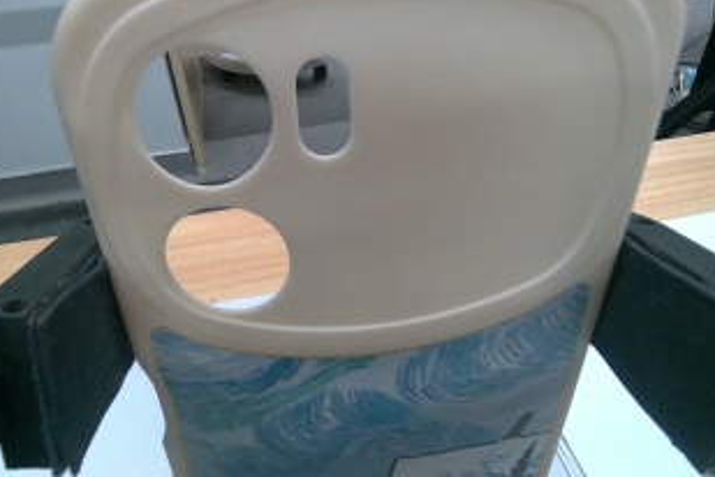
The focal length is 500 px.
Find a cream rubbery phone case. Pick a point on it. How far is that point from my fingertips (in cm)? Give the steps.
Where the fingertips would meet: at (351, 231), depth ~ 11.4 cm
Cream rubbery phone case: at (373, 209), depth ~ 6.9 cm
Ahead = object depth - fingertip depth = 6.9 - 11.4 = -4.5 cm
Right of the fingertips ~ -0.1 cm
Down from the fingertips ~ -0.6 cm
Straight-line distance = sqrt(ahead**2 + right**2 + down**2) = sqrt((-4.5)**2 + (-0.1)**2 + (-0.6)**2) = 4.5 cm
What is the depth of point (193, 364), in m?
0.076
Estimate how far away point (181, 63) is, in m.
1.248
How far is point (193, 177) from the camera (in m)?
1.430
